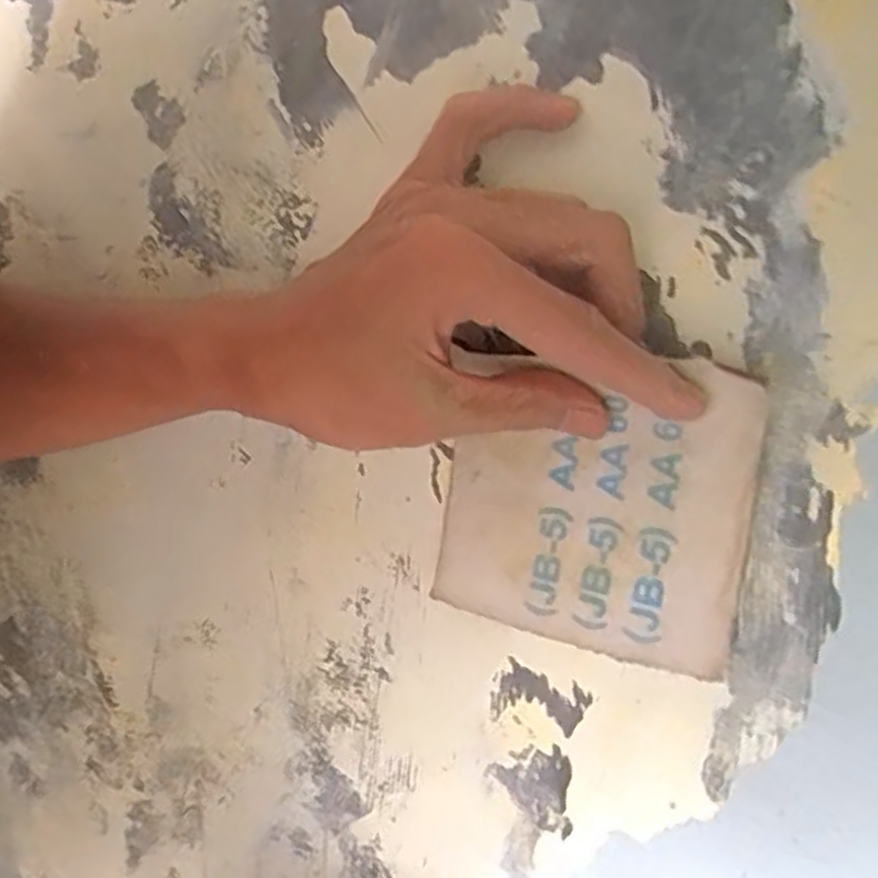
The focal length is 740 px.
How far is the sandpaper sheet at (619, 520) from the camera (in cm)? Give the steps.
Opposite edges: (688, 358), (636, 664)
True size ≈ 10.2 cm
Size in pixels = √((688 - 636)² + (664 - 358)²) = 310 px
Distance from the camera = focal length × true size / size in pixels = 740 × 10.2 / 310 = 24.3 cm
